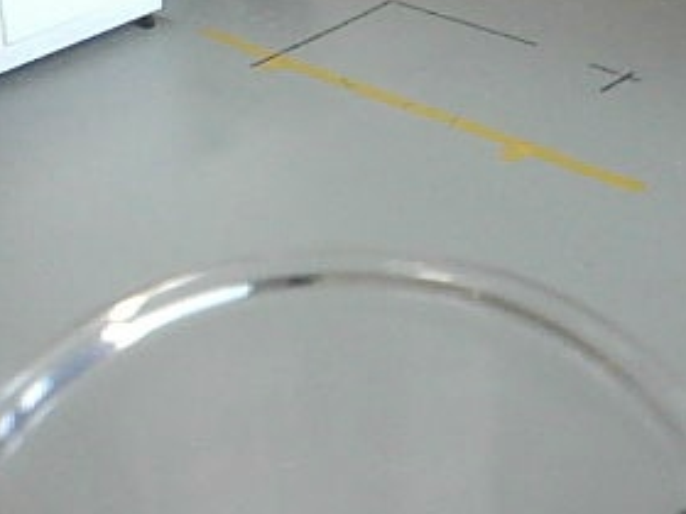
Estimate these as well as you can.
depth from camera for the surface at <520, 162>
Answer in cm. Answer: 240 centimeters.
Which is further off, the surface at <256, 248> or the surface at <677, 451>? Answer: The surface at <256, 248>.
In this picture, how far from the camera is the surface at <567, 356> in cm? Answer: 12 centimeters.
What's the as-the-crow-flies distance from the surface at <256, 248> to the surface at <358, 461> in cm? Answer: 195 centimeters.
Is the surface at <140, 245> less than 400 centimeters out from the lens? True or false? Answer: True.
